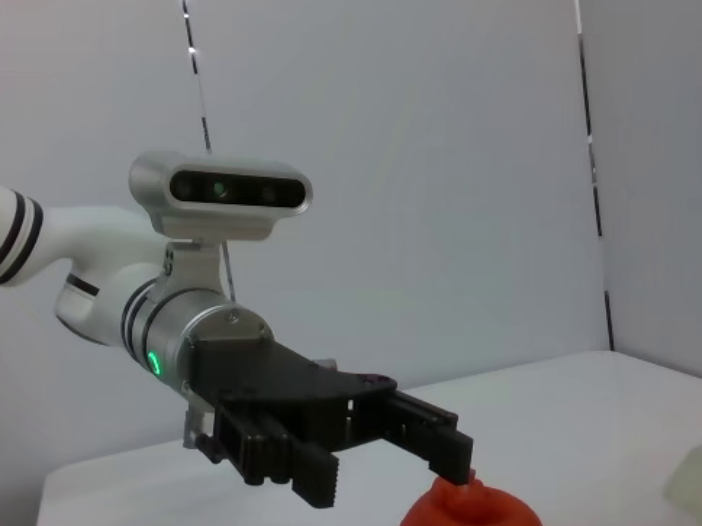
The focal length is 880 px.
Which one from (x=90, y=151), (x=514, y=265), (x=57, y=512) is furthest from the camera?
(x=514, y=265)

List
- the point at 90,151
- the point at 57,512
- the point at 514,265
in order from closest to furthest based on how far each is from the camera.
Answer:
the point at 57,512 < the point at 90,151 < the point at 514,265

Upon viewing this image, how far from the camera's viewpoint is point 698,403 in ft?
2.52

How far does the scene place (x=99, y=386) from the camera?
843mm

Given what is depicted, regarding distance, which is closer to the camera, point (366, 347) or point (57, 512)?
point (57, 512)

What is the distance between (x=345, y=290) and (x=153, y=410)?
22.6 cm

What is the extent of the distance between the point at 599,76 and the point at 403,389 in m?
0.38

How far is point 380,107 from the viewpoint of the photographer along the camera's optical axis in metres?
0.88

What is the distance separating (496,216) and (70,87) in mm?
442

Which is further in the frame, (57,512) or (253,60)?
(253,60)

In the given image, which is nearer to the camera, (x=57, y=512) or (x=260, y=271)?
(x=57, y=512)

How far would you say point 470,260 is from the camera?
925mm

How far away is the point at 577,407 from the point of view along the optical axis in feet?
2.62

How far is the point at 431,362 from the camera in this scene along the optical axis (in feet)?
3.05

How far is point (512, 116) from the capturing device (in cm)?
91.5

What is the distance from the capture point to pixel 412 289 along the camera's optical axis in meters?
0.91

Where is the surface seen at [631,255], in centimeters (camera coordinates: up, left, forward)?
(0.7, -28.6, 90.7)

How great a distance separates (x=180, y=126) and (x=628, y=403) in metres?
0.48

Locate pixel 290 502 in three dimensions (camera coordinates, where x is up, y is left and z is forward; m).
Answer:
(-0.181, 0.045, 0.663)

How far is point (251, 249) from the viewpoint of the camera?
0.87m

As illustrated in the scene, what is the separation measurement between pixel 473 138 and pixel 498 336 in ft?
0.70

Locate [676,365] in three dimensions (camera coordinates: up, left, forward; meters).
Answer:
(-0.101, -0.318, 0.869)

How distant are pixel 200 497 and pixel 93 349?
217mm
